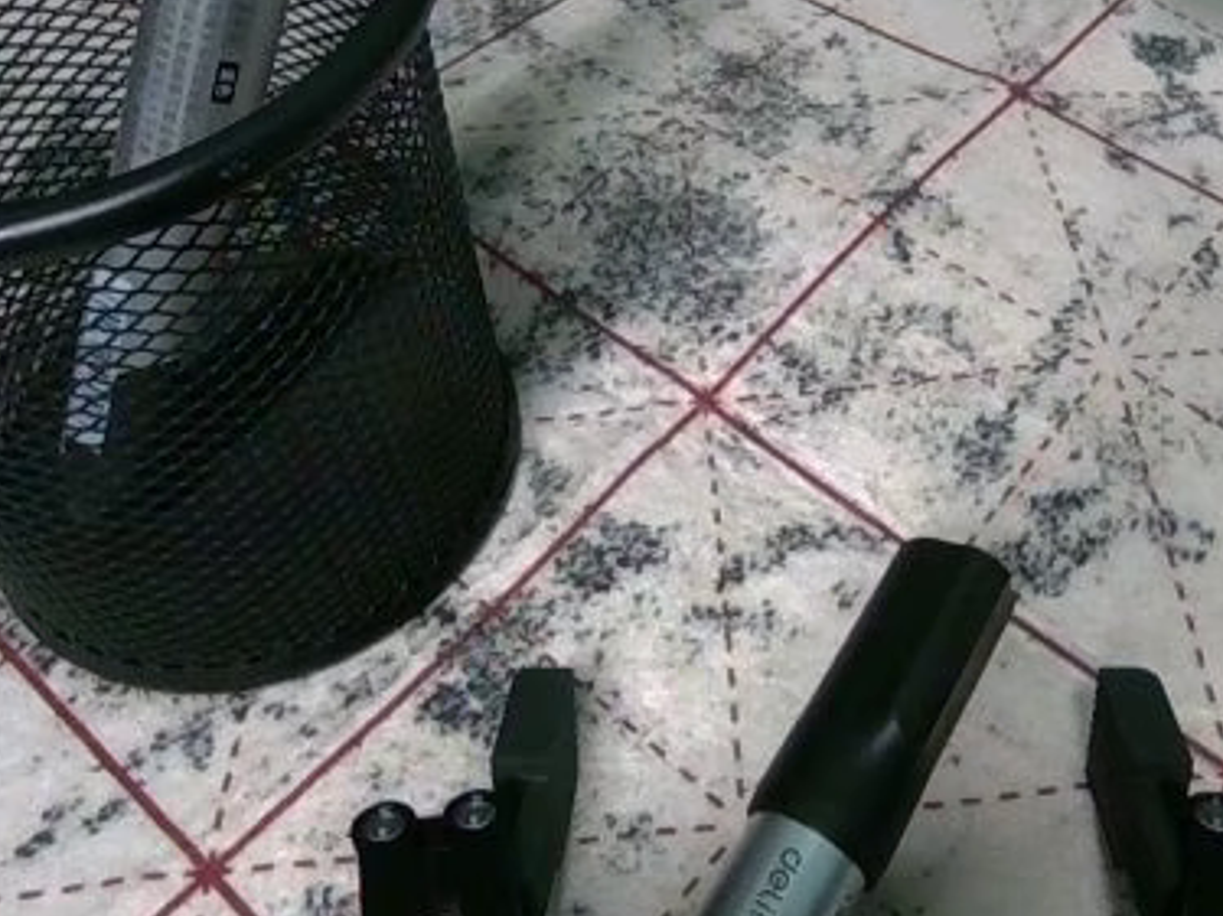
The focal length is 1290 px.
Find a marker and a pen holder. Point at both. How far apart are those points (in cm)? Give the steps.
Marker: pixel (843, 783), depth ≈ 16.2 cm
Pen holder: pixel (295, 480), depth ≈ 15.9 cm
Offset in the image plane ≈ 7.8 cm
Depth offset = 16.2 - 15.9 = 0.3 cm
Total distance = sqrt(offset in the image plane^2 + depth offset^2) = sqrt(7.8^2 + 0.3^2) = 7.8 cm
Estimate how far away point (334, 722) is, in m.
0.182
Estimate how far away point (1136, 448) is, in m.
0.212
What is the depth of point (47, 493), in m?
0.146
